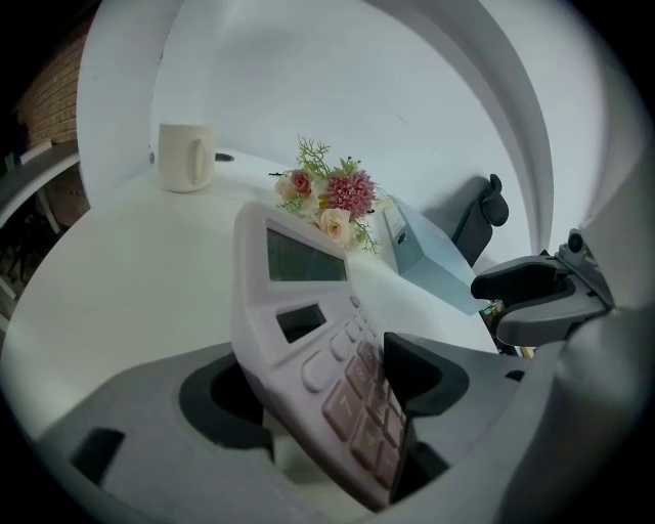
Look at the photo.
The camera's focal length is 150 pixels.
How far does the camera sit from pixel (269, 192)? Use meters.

~0.254 m

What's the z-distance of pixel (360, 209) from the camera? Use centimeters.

~18.8 cm

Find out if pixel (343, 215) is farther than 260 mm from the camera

no

